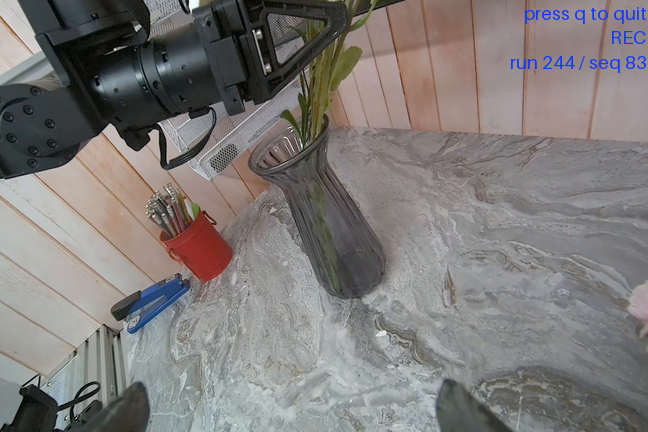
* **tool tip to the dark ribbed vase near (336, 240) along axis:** 0.243 m
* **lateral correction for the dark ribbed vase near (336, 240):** 0.046 m right
